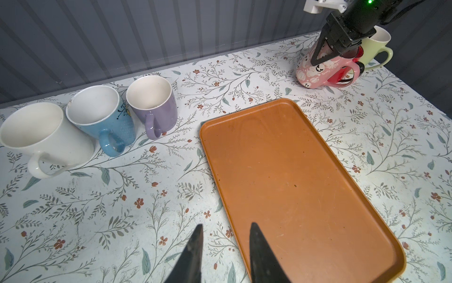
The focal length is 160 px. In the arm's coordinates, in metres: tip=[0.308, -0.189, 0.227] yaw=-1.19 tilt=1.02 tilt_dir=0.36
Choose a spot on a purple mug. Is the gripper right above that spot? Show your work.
Purple mug: pixel (149, 94)
Going straight down, the gripper lands at: (220, 242)
Error right in the image ~ -0.161 m
Error up in the image ~ 0.263 m
Image right, in the arm's axes = (cos(yaw), sin(yaw)) = (cos(-1.19), sin(-1.19)) = (0.372, -0.928)
Image up, in the arm's axes = (-sin(yaw), cos(yaw)) = (0.928, 0.372)
Move = error right * image right + error up * image up = -0.161 * (0.372, -0.928) + 0.263 * (0.928, 0.372) = (0.184, 0.247) m
New position = tip + move = (0.308, -0.189) + (0.184, 0.247) = (0.492, 0.058) m
Length of the move = sqrt(0.184**2 + 0.247**2) = 0.308 m
Lined up (within 0.02 m)? 0.308 >= 0.02, so no
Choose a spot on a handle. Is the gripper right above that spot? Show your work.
Handle: pixel (113, 149)
Going straight down, the gripper lands at: (220, 242)
Error right in the image ~ -0.179 m
Error up in the image ~ 0.122 m
Image right, in the arm's axes = (cos(yaw), sin(yaw)) = (cos(-1.19), sin(-1.19)) = (0.372, -0.928)
Image up, in the arm's axes = (-sin(yaw), cos(yaw)) = (0.928, 0.372)
Move = error right * image right + error up * image up = -0.179 * (0.372, -0.928) + 0.122 * (0.928, 0.372) = (0.047, 0.211) m
New position = tip + move = (0.308, -0.189) + (0.047, 0.211) = (0.355, 0.022) m
Length of the move = sqrt(0.047**2 + 0.211**2) = 0.216 m
Lined up (within 0.02 m)? 0.216 >= 0.02, so no
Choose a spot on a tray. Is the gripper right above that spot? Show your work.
Tray: pixel (286, 186)
Going straight down, the gripper lands at: (220, 242)
Error right in the image ~ 0.135 m
Error up in the image ~ 0.092 m
Image right, in the arm's axes = (cos(yaw), sin(yaw)) = (cos(-1.19), sin(-1.19)) = (0.372, -0.928)
Image up, in the arm's axes = (-sin(yaw), cos(yaw)) = (0.928, 0.372)
Move = error right * image right + error up * image up = 0.135 * (0.372, -0.928) + 0.092 * (0.928, 0.372) = (0.136, -0.091) m
New position = tip + move = (0.308, -0.189) + (0.136, -0.091) = (0.444, -0.280) m
Length of the move = sqrt(0.136**2 + (-0.091)**2) = 0.164 m
Lined up (within 0.02 m)? 0.164 >= 0.02, so no
